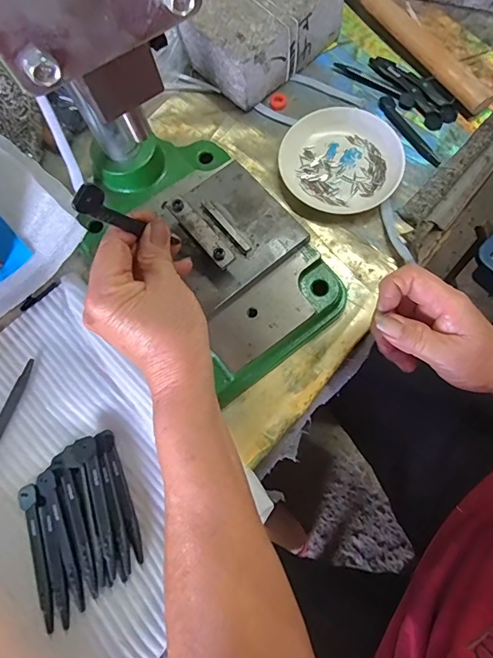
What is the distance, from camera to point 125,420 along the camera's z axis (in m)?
0.372

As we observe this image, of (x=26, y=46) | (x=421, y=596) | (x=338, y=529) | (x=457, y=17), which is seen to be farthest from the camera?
(x=338, y=529)

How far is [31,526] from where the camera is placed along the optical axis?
0.359 meters

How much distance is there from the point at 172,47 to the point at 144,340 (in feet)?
1.149

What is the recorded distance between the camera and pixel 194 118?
454 millimetres

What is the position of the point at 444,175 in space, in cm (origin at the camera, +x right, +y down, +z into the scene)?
(19.1, -14.8, 39.8)

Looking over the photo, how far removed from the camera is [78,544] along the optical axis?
0.347m

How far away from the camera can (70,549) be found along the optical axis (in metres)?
0.350

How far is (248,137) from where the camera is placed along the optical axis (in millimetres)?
452

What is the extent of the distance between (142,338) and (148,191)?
186 millimetres

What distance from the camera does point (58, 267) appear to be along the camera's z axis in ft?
1.323

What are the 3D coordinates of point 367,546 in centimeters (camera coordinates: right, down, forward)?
(21.9, 38.1, 80.6)

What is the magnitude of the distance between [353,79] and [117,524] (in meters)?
0.471

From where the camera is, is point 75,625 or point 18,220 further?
point 18,220

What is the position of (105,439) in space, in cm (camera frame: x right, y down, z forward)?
(-10.8, 8.4, 36.9)

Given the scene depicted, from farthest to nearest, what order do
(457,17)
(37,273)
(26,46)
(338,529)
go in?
(338,529), (457,17), (37,273), (26,46)

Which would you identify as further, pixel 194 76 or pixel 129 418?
pixel 194 76

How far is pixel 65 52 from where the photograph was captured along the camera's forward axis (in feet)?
0.505

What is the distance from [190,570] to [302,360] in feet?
0.592

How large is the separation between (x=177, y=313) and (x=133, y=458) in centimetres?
15.4

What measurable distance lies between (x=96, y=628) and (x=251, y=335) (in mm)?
226

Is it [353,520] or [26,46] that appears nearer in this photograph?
[26,46]

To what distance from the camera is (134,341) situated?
26.7 centimetres
